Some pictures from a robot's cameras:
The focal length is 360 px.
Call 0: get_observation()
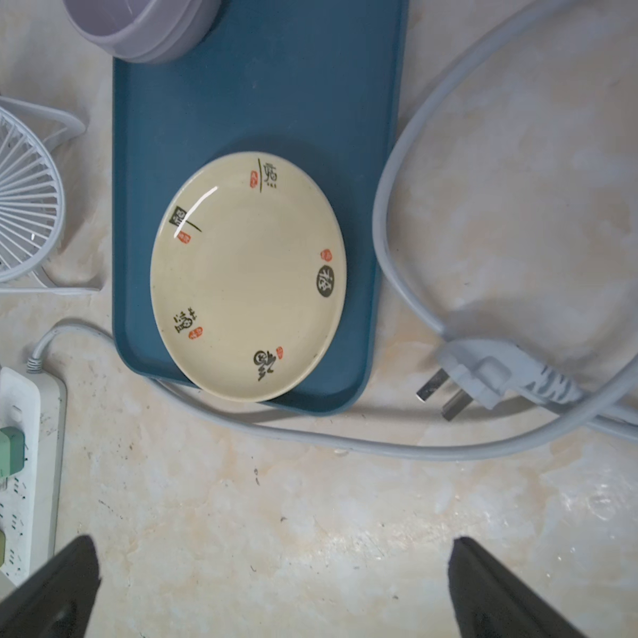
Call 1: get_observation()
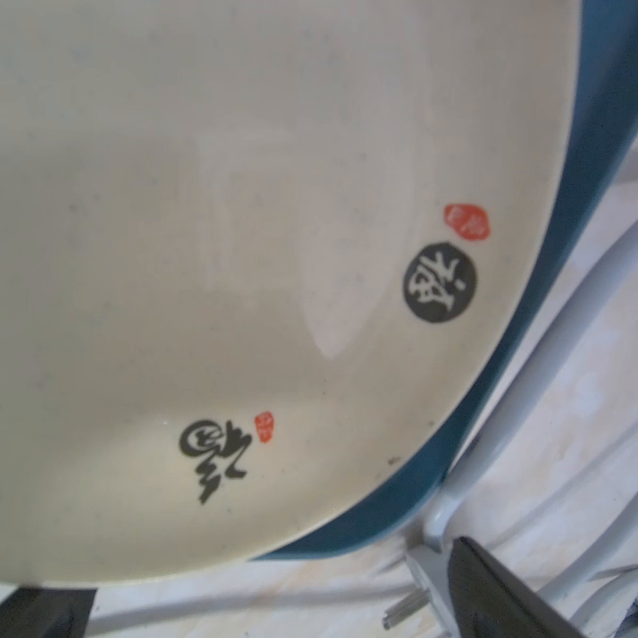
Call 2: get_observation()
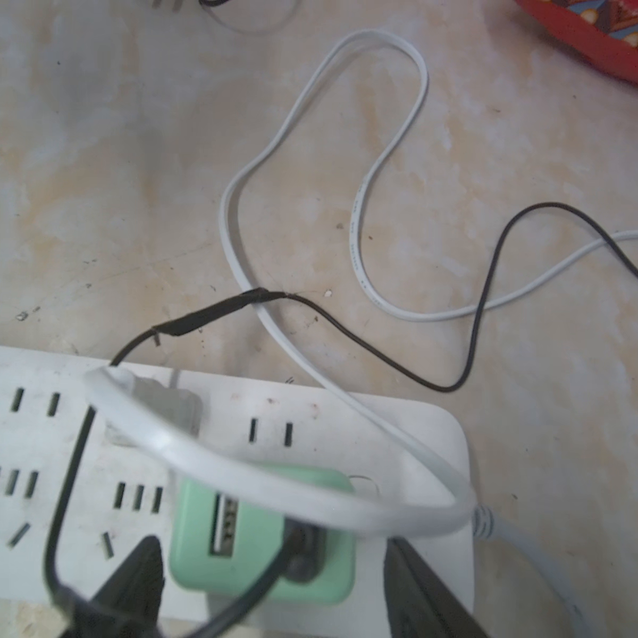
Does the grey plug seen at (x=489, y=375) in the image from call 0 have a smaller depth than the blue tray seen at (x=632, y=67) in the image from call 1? Nope
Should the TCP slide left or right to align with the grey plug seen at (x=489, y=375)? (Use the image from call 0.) Right
